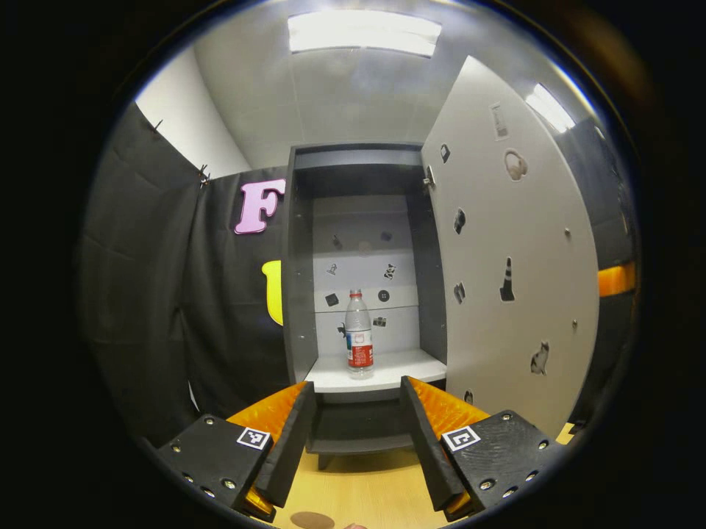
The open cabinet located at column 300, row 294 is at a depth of 55.4 centimeters.
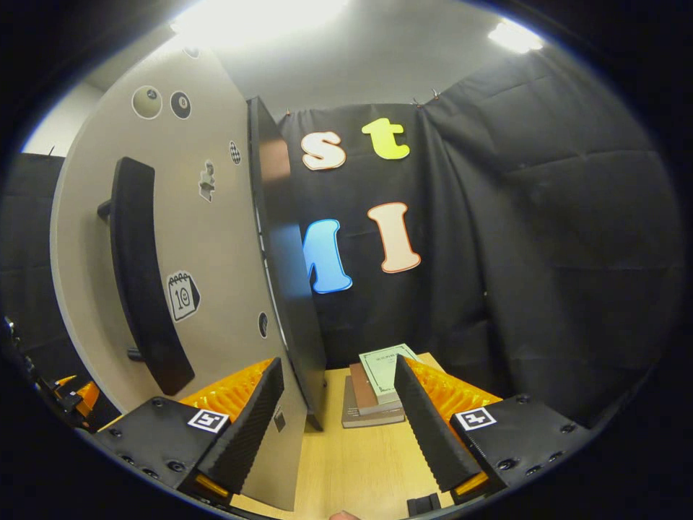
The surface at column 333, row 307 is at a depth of 83.9 centimeters.
